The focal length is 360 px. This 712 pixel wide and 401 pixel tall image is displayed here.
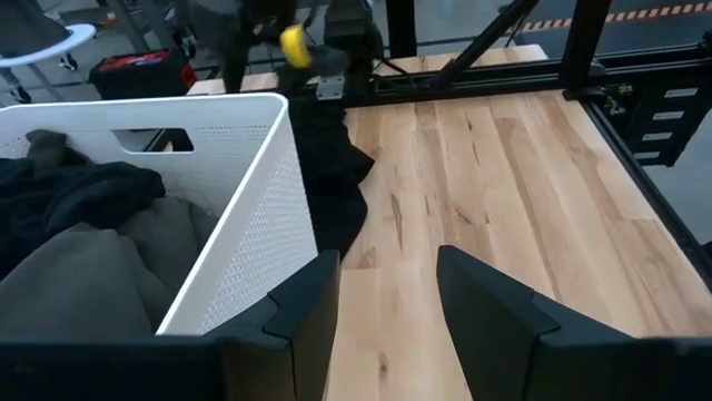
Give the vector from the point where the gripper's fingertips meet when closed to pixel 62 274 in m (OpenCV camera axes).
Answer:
(-0.169, 0.019, 0.082)

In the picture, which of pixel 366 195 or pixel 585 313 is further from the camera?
pixel 366 195

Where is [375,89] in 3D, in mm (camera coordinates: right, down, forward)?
(31, -212, 668)

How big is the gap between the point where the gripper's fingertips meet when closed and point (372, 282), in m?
0.320

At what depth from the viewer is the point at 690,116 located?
623 mm

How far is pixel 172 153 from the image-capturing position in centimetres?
32.5

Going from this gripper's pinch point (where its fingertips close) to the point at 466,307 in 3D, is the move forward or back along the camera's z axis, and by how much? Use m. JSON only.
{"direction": "back", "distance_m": 0.026}

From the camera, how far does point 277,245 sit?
26.9 centimetres

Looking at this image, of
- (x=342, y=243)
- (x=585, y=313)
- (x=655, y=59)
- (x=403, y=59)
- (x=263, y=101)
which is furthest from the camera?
(x=403, y=59)

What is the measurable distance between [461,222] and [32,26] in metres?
1.791

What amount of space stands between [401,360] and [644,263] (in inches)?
11.23

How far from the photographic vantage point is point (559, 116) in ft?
1.905

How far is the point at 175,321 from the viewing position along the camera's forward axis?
15.2 cm

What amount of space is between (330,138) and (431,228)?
0.625 feet

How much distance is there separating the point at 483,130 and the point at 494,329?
557 mm

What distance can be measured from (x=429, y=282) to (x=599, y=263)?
18.8 centimetres

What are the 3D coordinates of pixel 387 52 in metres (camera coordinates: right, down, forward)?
(0.083, -0.437, 1.039)

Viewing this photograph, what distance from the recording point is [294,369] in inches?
2.40

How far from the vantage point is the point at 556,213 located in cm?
44.5

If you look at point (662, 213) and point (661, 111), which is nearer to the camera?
point (662, 213)

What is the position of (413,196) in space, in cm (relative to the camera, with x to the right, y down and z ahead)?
(7.6, -1.1, 50.3)

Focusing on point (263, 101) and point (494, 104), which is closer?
point (263, 101)

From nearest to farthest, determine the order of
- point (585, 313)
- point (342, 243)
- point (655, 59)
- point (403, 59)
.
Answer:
point (585, 313) → point (342, 243) → point (655, 59) → point (403, 59)

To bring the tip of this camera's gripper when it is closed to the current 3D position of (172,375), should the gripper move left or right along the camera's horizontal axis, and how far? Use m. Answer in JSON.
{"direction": "left", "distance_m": 0.028}

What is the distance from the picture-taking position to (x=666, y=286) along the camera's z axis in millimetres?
365

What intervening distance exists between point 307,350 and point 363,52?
583mm

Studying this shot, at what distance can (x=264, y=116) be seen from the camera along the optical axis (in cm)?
28.4
